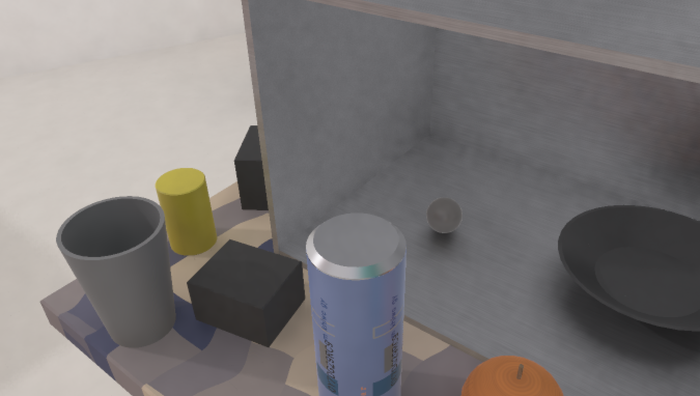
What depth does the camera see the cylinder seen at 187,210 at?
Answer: 48.1 cm
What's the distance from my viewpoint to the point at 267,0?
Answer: 39.4 cm
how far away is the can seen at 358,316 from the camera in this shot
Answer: 30.6 cm
